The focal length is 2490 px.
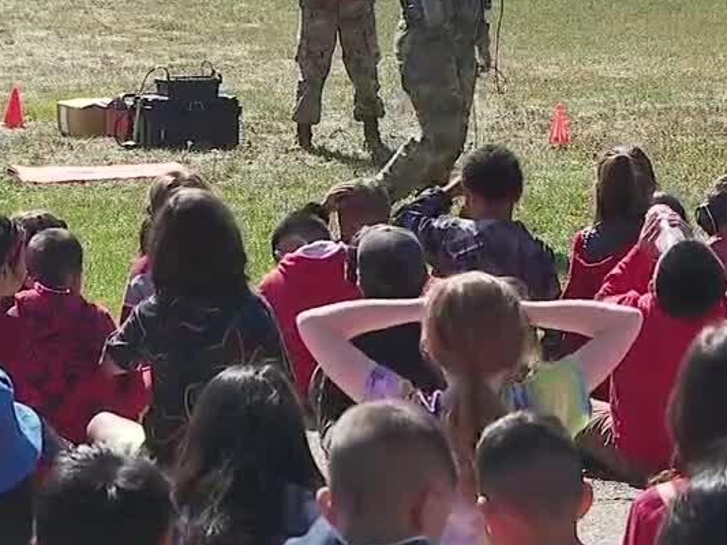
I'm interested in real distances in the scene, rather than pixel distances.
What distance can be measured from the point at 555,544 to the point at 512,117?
1335 centimetres

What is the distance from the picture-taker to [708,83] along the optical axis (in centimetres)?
1916

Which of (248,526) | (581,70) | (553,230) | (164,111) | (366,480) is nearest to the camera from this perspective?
(366,480)

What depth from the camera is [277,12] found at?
25344 mm

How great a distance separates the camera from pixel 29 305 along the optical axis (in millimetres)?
7387

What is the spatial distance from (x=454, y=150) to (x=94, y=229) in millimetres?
2161

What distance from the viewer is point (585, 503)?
4.57m

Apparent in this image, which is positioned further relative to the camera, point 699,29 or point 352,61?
point 699,29

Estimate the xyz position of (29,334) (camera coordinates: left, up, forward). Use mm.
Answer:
(982, -182, 7334)

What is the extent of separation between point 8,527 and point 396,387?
148 centimetres

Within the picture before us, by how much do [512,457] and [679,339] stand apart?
3402 mm

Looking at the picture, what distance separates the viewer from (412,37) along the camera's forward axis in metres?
14.1

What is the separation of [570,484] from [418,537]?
50 centimetres

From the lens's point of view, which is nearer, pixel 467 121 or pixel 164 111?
pixel 467 121

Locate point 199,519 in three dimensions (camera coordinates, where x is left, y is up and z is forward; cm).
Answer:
(31, -47, 479)

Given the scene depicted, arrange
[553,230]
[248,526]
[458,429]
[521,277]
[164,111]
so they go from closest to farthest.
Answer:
[248,526] < [458,429] < [521,277] < [553,230] < [164,111]

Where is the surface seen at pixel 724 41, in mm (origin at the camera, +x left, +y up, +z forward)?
(-3224, 2061, 22181)

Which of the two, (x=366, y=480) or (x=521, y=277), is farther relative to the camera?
(x=521, y=277)

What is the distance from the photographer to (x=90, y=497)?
4.15m

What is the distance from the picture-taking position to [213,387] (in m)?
4.85

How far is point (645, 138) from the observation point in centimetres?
1645

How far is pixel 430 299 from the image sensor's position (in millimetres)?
5693

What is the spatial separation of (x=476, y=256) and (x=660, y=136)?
26.8 ft
